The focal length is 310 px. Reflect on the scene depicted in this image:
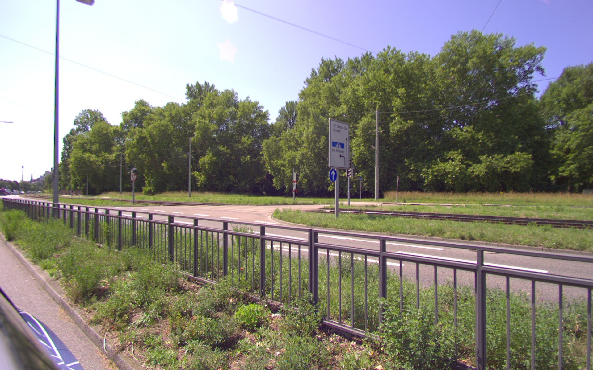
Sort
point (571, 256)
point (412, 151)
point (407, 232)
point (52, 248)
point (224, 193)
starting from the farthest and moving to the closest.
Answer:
point (224, 193) → point (412, 151) → point (407, 232) → point (571, 256) → point (52, 248)

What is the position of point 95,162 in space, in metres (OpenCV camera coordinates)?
(-50.88, -5.42, 79.69)

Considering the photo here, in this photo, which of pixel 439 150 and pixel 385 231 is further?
pixel 439 150

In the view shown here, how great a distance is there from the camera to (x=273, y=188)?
67341 millimetres

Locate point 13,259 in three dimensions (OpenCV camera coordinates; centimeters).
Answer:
(-600, 158, 664)

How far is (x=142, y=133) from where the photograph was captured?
69.1 metres

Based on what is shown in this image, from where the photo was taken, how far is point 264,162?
62386 millimetres

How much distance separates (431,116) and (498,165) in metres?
11.4

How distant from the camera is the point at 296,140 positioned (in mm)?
54565

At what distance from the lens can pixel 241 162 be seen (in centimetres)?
6243

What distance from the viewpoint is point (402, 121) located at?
4096 cm

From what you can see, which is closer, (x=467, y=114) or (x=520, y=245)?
(x=520, y=245)

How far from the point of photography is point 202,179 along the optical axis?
62280 mm

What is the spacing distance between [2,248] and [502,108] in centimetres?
5069

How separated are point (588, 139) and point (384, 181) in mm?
25895

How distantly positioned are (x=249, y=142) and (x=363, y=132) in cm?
2845

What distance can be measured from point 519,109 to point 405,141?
49.3 feet

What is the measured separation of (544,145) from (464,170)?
45.3 ft

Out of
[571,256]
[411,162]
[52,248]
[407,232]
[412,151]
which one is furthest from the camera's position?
[412,151]

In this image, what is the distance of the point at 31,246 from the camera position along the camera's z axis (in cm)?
709

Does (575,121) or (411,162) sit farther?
(575,121)

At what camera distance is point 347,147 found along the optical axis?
47.5 feet

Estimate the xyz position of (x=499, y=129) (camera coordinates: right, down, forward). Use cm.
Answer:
(2688, -689, 3990)
